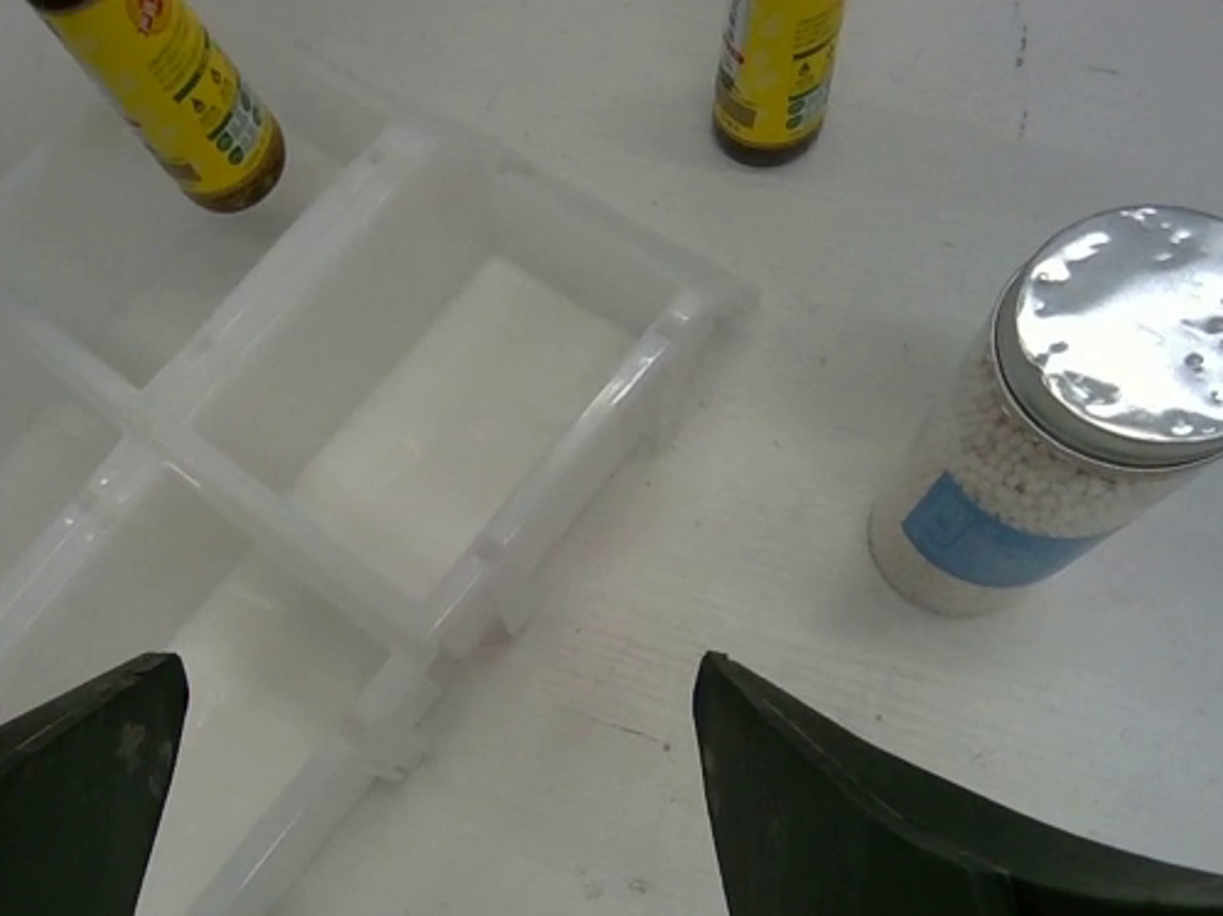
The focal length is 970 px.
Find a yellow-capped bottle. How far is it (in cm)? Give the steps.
Location: (124, 20)
Opposite edges: (115, 104), (204, 31)
Apparent size = √((204 − 115)² + (104 − 31)²) = 115 px
Actual size ≈ 3.7 cm
Depth = focal length × actual size ÷ apparent size = 970 × 3.7 ÷ 115 = 31.2 cm
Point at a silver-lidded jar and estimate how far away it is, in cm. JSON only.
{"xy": [1111, 374], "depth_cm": 19.8}
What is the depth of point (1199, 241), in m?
0.202
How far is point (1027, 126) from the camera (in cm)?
37.7
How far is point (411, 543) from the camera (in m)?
0.373
